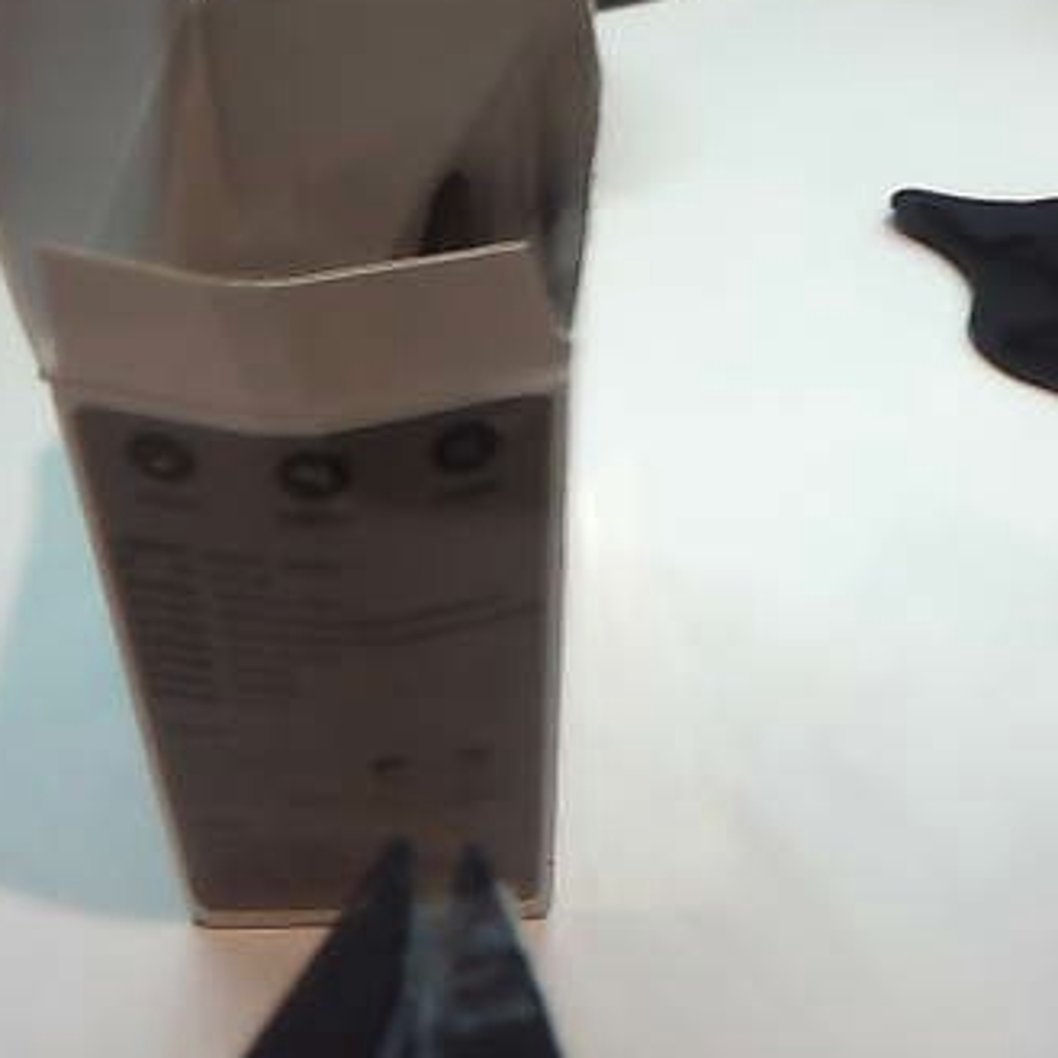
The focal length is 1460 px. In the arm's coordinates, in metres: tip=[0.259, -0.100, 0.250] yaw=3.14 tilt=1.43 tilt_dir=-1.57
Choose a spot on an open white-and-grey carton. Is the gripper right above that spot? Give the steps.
Open white-and-grey carton: at (303, 474)
Where the gripper would land: below the image
Error right in the image ~ -0.032 m
Error up in the image ~ 0.108 m
Image right, in the arm's axes = (cos(yaw), sin(yaw)) = (cos(3.14), sin(3.14)) = (-1.000, 0.002)
Image up, in the arm's axes = (-sin(yaw), cos(yaw)) = (-0.002, -1.000)
Move = error right * image right + error up * image up = -0.032 * (-1.000, 0.002) + 0.108 * (-0.002, -1.000) = (0.032, -0.108) m
New position = tip + move = (0.259, -0.100) + (0.032, -0.108) = (0.291, -0.208) m
Length of the move = sqrt(0.032**2 + (-0.108)**2) = 0.113 m
Lined up (within 0.02 m)? 0.113 >= 0.02, so no
